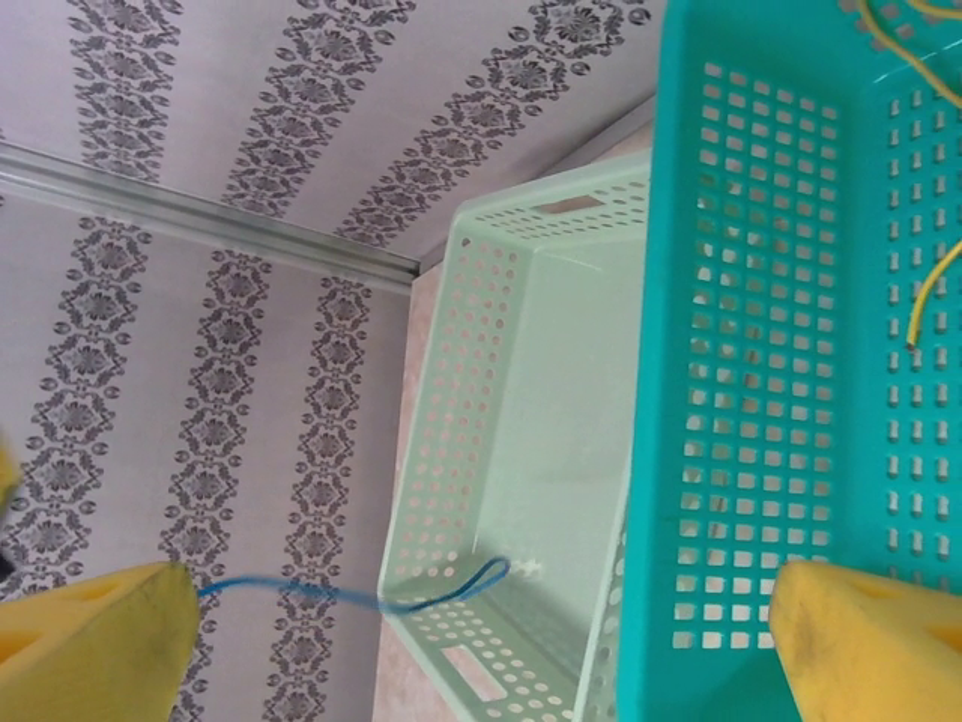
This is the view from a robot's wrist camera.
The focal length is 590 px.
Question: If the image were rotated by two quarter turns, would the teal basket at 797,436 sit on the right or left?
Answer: Left

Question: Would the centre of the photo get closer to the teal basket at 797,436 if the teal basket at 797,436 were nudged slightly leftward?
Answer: Yes

